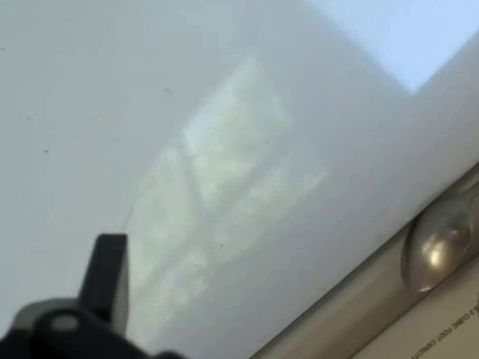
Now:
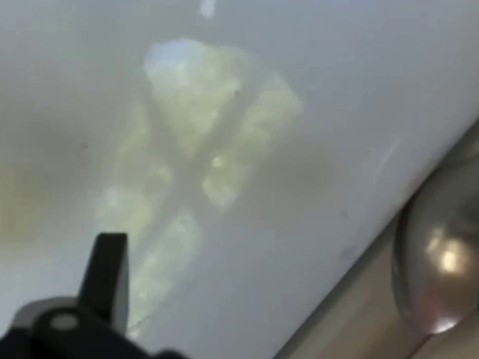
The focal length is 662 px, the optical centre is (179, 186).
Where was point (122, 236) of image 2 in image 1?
on the gripper
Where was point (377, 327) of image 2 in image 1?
[386, 291]
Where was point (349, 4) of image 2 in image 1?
[411, 99]
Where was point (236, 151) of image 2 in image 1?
[337, 164]
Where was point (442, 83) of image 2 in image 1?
[449, 149]
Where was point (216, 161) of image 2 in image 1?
[325, 167]
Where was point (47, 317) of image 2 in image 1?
on the gripper
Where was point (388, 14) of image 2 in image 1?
[429, 108]
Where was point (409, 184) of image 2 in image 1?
[421, 204]
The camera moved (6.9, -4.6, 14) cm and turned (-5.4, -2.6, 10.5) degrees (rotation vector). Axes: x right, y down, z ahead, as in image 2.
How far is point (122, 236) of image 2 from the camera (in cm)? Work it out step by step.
Match in image 1: it moves with the camera, so can't triangulate
Depth ≈ 15.2 cm
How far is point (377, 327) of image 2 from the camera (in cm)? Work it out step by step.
Match in image 1: (386, 291)
Lens distortion: small
With the camera's turn undone = (386, 291) rotated by (5.4, 2.6, -10.5) degrees = (428, 187)
Parallax in y = 187 - 327 = -140 px
Pixels from centre = 187 - 186 = 1 px
Depth = (focal length · move down - pixels from centre · move ahead) / parallax = (662 · (-4.6) - 1 · 14) / (-140) = (-3045.2 - 14) / (-140) = -3059.2 / (-140) = 21.9 cm
